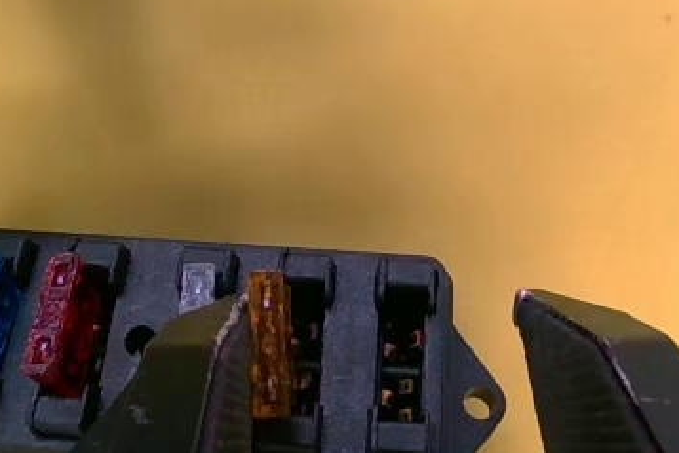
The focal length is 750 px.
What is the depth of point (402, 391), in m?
0.11
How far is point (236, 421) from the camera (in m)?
0.08
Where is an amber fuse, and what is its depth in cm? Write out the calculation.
Position in the image: (271, 343)
Opposite edges: (268, 270), (273, 417)
Apparent span = √((273 - 268)² + (417 - 270)²) = 147 px
Actual span ≈ 2.1 cm
Distance = focal length × actual span / apparent span = 750 × 2.1 / 147 = 10.7 cm
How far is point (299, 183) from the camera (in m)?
0.15
